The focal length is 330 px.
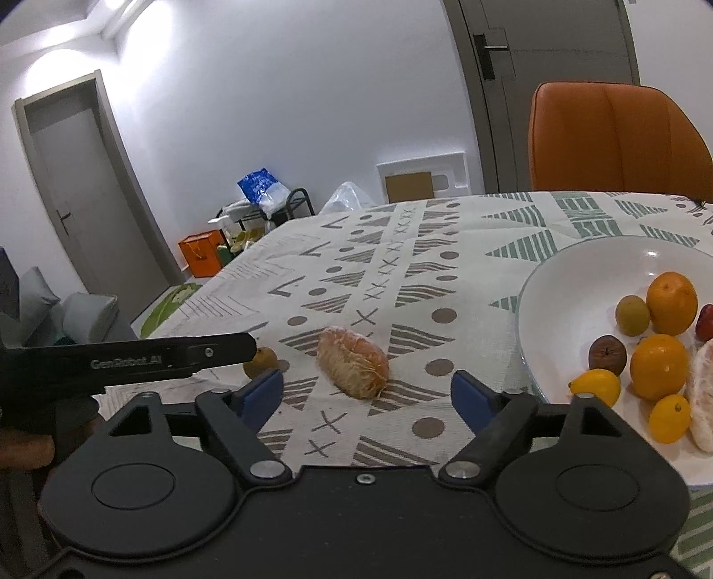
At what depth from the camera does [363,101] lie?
1488 mm

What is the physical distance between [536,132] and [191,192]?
238.9 cm

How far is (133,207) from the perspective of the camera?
2.136m

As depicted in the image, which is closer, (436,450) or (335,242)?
(436,450)

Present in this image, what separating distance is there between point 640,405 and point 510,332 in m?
0.105

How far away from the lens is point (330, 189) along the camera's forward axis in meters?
1.844

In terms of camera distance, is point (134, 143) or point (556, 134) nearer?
point (556, 134)

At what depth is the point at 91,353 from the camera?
0.108 m

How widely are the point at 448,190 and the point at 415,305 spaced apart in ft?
4.868

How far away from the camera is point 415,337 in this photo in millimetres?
241

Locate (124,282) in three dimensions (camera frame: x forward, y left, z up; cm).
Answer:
(212.8, 191.0, 9.8)

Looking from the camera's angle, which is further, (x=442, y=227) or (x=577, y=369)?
(x=442, y=227)

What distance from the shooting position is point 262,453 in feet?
0.200

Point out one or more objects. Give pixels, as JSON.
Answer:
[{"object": "wall", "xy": [67, 67]}]

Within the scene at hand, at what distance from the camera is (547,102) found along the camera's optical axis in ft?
1.648

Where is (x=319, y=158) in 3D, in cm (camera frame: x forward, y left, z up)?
(175.4, 26.2, 76.4)

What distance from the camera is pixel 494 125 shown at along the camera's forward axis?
1.339 m

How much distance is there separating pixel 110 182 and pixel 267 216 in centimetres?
154.3
